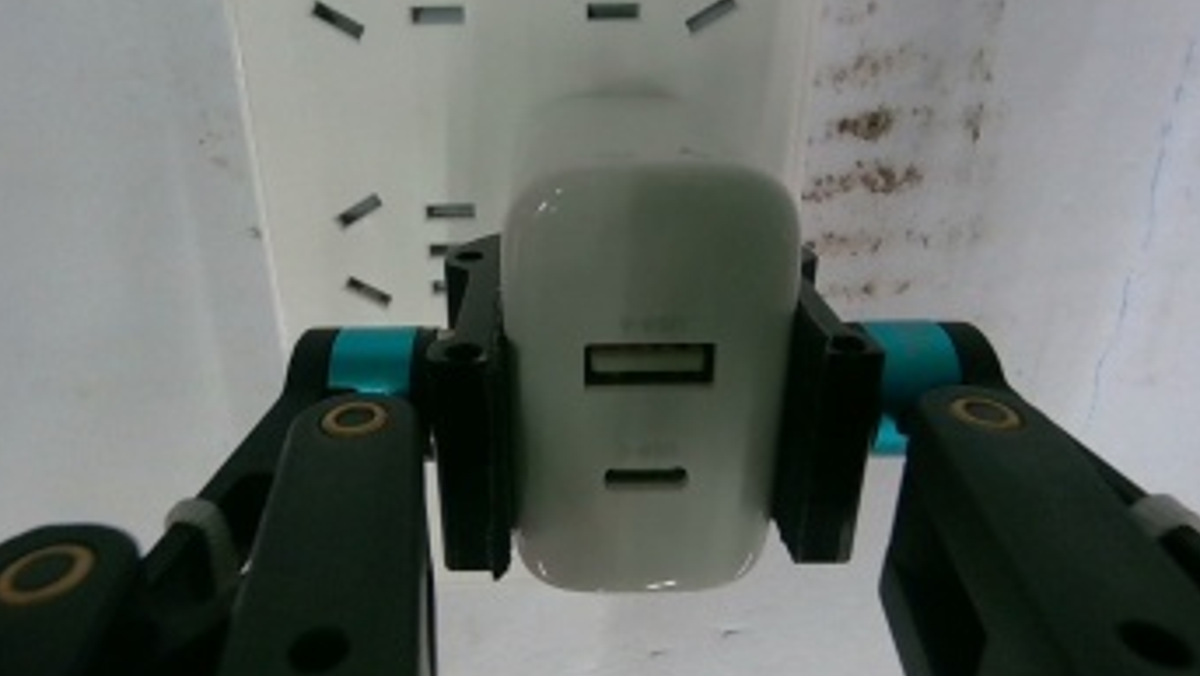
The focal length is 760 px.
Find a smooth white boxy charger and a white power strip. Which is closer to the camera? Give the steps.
Smooth white boxy charger: pixel (648, 239), depth ≈ 8.3 cm
White power strip: pixel (449, 1), depth ≈ 10.8 cm
Compare the depths: 8.3 < 10.8
Answer: smooth white boxy charger
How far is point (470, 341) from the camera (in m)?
0.085
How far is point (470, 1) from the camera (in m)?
0.108
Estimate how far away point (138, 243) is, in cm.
15.0
